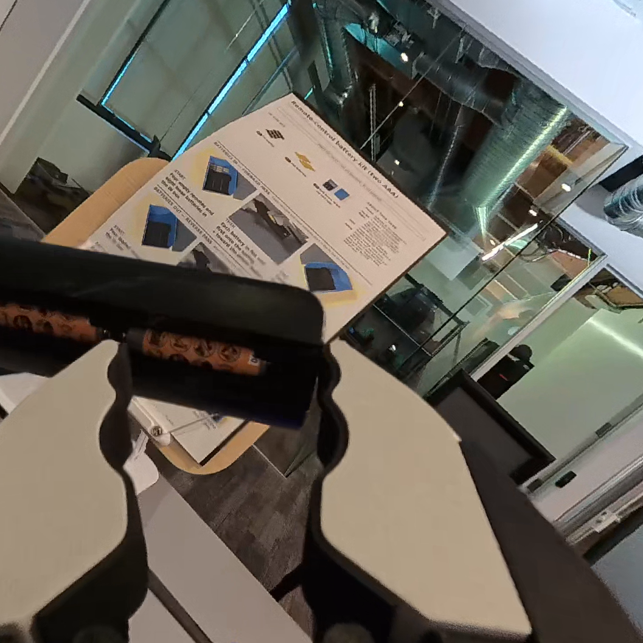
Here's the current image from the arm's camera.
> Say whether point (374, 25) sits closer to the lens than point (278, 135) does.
Nope
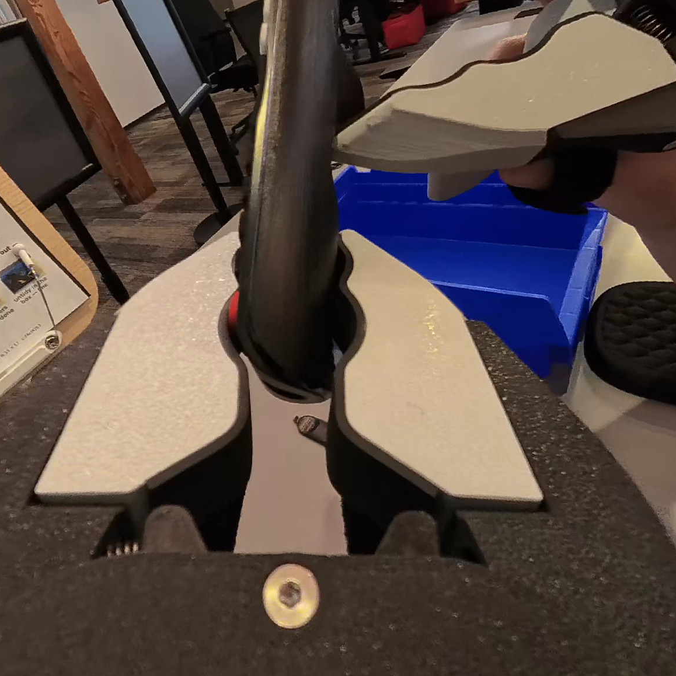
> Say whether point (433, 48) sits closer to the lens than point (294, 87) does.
Nope
